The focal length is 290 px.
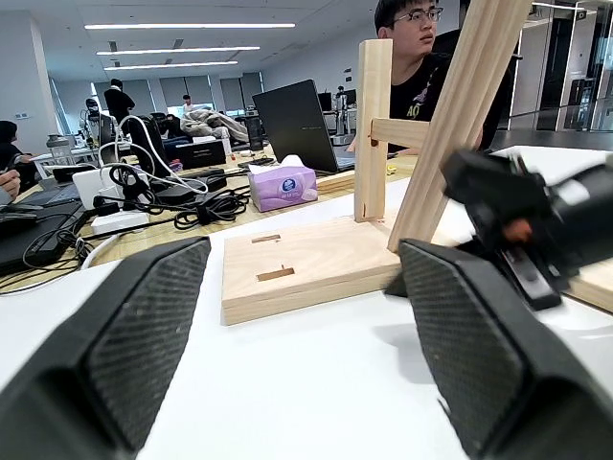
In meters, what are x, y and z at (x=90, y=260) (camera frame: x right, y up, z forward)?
(-0.319, -0.035, 0.432)

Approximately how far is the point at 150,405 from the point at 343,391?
0.15 m

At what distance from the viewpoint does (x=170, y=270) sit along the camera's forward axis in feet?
0.24

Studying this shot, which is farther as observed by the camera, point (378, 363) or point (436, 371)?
point (378, 363)

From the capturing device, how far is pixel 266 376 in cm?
20.9

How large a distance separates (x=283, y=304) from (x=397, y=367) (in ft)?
0.37

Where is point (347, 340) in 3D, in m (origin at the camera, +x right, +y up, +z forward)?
(0.034, -0.083, 0.232)

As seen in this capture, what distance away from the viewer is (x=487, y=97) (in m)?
0.19

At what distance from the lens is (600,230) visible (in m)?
0.14

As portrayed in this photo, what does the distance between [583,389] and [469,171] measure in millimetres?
117

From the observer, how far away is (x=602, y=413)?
3.9cm

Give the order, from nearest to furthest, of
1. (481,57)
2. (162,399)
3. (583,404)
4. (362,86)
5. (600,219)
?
1. (583,404)
2. (162,399)
3. (600,219)
4. (481,57)
5. (362,86)

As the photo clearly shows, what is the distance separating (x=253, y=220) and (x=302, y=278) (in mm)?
296

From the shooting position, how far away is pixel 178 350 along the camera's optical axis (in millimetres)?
78

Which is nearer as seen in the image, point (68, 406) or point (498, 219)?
point (68, 406)

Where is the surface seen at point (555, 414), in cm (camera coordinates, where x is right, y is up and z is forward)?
(4.0, -2.8, 4.6)

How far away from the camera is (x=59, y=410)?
0.149ft

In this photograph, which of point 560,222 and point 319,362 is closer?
point 560,222

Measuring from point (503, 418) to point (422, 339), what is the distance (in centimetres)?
3.4

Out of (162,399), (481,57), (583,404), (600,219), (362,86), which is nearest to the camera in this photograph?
(583,404)

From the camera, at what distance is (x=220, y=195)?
0.60 meters

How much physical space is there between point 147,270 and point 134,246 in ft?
1.62

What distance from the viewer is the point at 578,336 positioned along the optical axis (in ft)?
0.69
